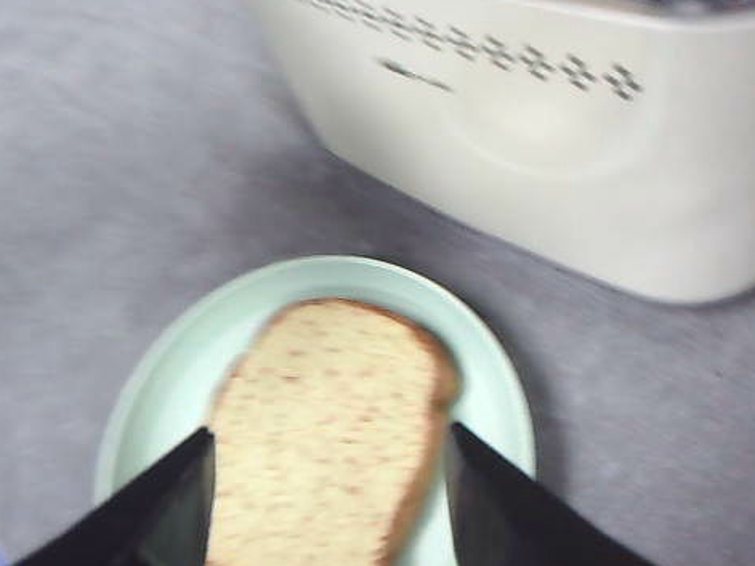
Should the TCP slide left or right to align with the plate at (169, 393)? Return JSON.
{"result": "left"}
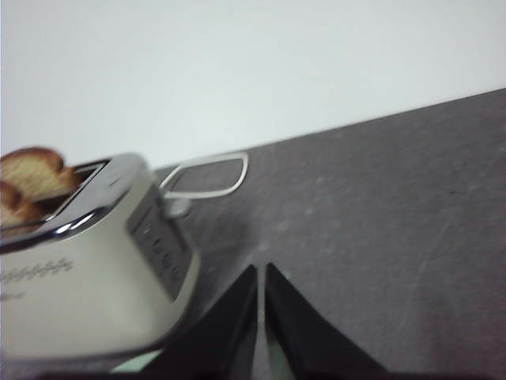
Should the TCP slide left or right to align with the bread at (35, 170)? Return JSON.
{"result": "left"}
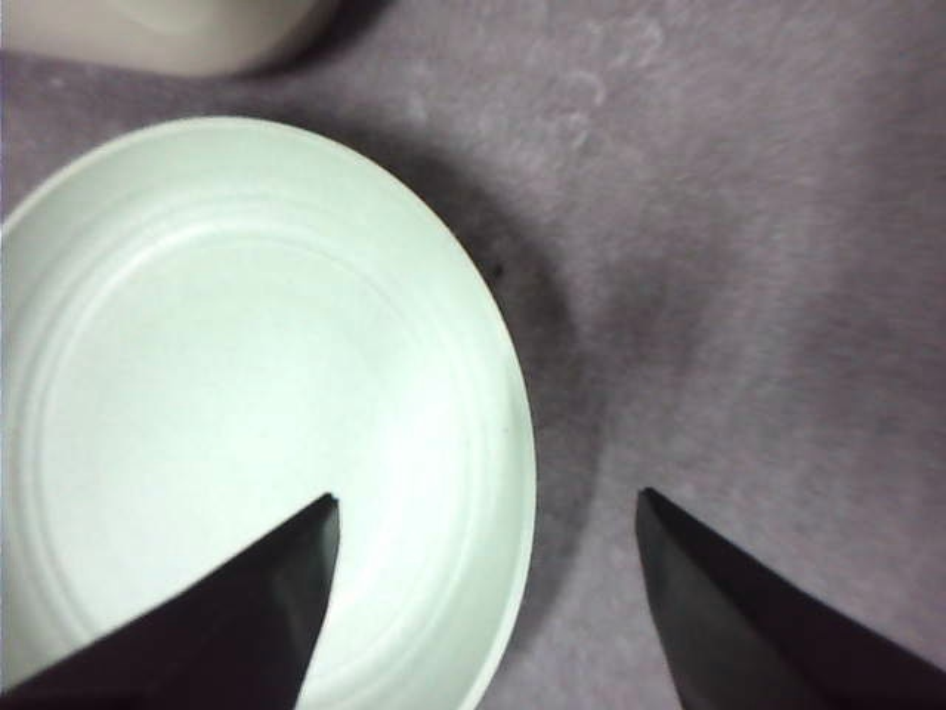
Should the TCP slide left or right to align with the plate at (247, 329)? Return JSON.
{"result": "left"}
